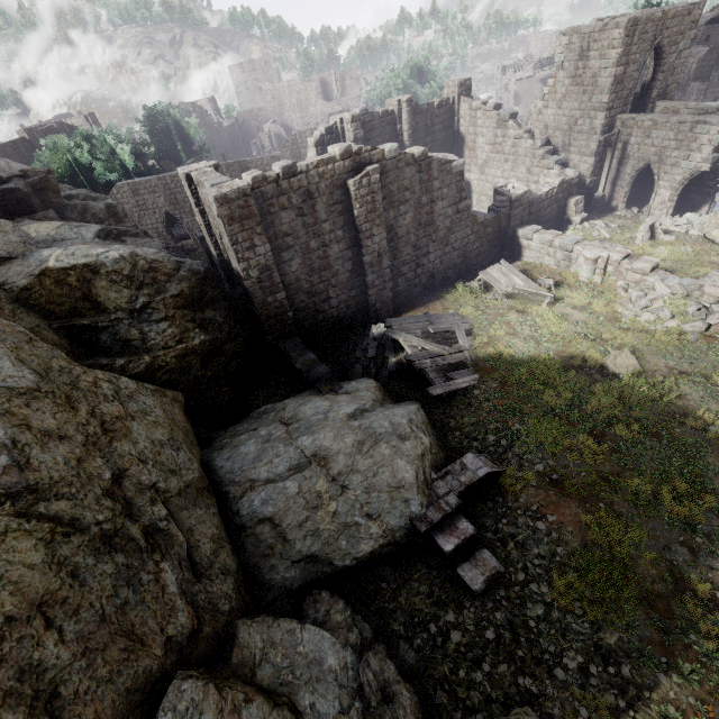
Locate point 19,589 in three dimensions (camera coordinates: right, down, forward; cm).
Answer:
(-461, 312, 488)

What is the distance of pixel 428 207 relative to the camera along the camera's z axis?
16516 mm

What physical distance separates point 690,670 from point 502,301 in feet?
44.4

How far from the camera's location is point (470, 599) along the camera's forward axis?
25.5ft

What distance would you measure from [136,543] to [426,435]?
23.1 ft

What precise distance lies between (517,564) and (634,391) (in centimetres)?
666

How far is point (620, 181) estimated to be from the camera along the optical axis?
2348 cm

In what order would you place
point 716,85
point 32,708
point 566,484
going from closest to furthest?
point 32,708, point 566,484, point 716,85

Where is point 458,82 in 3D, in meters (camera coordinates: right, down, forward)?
(6.64, -18.50, 24.02)

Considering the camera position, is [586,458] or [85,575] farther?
[586,458]

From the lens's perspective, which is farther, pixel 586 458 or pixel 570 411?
pixel 570 411

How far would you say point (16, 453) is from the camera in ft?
19.6

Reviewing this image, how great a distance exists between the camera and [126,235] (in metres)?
15.6

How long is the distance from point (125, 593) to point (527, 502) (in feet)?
28.8

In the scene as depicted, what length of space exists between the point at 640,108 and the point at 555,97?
18.0ft

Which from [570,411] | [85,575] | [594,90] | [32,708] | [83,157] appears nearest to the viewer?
[32,708]

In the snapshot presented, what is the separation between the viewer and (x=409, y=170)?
593 inches

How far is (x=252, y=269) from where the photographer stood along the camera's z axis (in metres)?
13.2

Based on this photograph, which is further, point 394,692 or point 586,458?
point 586,458

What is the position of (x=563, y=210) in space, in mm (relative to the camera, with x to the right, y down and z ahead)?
(12434, -9077, 21922)

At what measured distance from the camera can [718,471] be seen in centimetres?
895

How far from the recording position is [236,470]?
32.3ft

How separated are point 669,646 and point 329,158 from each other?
51.4ft
